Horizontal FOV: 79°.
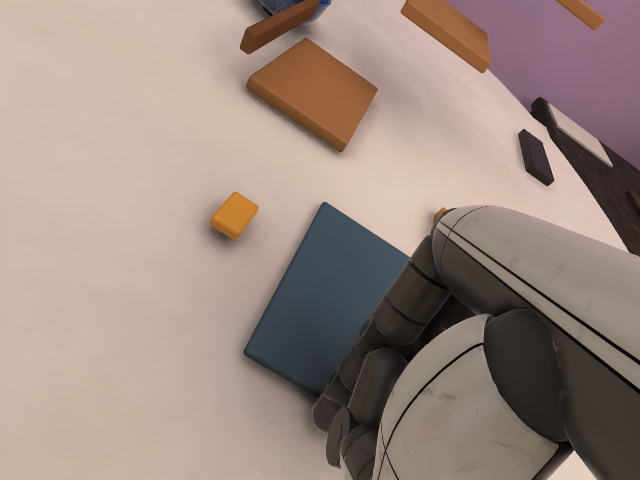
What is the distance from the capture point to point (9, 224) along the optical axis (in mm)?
209

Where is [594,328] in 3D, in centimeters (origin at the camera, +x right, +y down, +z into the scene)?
(5.6, 1.8, 7.9)

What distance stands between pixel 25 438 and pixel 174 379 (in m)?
0.063

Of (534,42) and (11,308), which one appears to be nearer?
(11,308)

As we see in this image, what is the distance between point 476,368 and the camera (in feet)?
0.306

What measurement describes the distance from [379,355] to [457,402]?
0.078 m

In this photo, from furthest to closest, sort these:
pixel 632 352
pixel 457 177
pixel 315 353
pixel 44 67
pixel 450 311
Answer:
pixel 457 177, pixel 44 67, pixel 315 353, pixel 450 311, pixel 632 352

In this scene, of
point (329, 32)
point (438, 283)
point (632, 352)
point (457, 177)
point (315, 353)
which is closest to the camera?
point (632, 352)

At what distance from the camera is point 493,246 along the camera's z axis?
0.393 feet

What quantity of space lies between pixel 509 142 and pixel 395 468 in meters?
0.754

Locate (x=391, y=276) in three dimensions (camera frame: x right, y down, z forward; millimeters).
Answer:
(59, 30, 321)

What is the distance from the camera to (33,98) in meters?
0.266

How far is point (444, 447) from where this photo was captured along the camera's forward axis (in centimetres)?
9.5

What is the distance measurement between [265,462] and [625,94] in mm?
1661

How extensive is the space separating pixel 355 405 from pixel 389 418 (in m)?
0.060

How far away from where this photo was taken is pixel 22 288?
193 mm

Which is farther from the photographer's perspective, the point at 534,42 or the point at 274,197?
the point at 534,42

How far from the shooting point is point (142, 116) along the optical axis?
0.306 metres

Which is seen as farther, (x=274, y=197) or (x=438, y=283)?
(x=274, y=197)

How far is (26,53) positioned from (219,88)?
0.496 ft

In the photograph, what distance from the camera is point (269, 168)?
0.343 meters

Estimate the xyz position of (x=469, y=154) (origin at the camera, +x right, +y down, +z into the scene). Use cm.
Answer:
(23.0, -13.1, 59.6)

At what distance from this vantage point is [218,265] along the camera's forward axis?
0.256 meters
